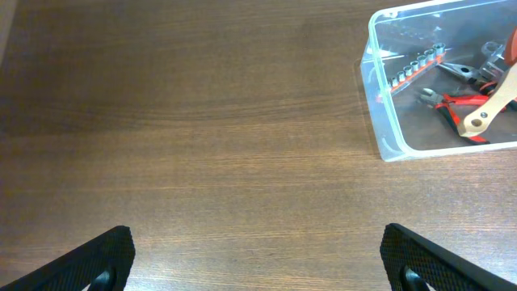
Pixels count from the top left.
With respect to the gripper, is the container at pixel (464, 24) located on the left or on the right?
Easy: right.
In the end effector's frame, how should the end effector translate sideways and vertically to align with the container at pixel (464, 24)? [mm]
Shift 273mm to the right and 65mm up.
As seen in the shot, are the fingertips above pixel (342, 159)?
No.
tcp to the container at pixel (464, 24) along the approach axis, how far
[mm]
Still 312mm.
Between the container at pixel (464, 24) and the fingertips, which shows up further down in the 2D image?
In the 2D image, the fingertips appear further down.
